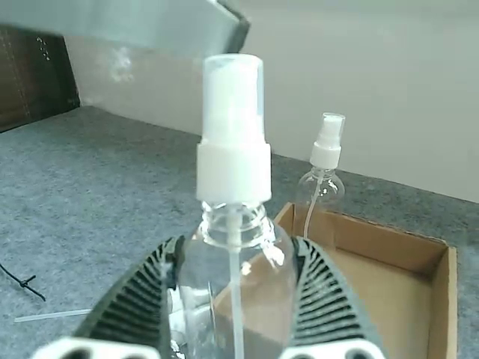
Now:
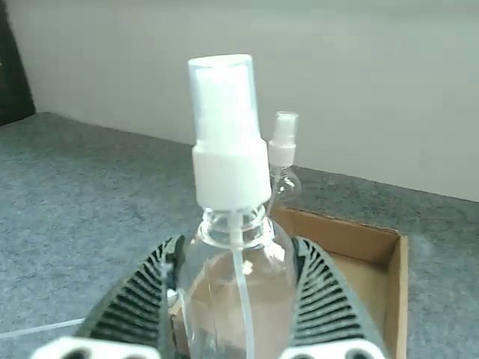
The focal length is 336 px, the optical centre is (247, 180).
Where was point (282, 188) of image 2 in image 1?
[325, 191]
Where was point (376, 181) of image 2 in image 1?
[418, 188]
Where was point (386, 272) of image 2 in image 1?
[430, 283]
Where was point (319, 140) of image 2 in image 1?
[360, 143]
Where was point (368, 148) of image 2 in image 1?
[412, 154]
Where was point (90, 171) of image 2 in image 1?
[132, 164]
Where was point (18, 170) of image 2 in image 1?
[64, 159]
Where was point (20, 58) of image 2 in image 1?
[69, 53]
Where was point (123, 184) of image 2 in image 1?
[163, 178]
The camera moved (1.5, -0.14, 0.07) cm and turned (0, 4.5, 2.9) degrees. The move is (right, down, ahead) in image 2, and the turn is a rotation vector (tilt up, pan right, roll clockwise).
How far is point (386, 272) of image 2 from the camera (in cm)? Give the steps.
Match in image 1: (430, 283)
Lens distortion: small
Without the rotation = (430, 283) rotated by (0, -4.5, -2.9) degrees = (402, 271)
Disparity in x = 402 - 386 = 16 px
Pixels from centre = 402 - 247 = 155 px
Depth = (focal length * move right - pixels from centre * move ahead) / disparity = (336 * 1.5 - 155 * 0.07) / 16 = (504 - 10.85) / 16 = 493.15 / 16 = 30.8 cm
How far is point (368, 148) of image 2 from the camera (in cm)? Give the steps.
Match in image 1: (412, 154)
Lens distortion: small
Without the rotation = (412, 154) rotated by (0, -4.5, -2.9) degrees = (379, 148)
Disparity in x = 379 - 368 = 11 px
Pixels from centre = 379 - 247 = 132 px
Depth = (focal length * move right - pixels from centre * move ahead) / disparity = (336 * 1.5 - 132 * 0.07) / 11 = (504 - 9.24) / 11 = 494.76 / 11 = 45.0 cm
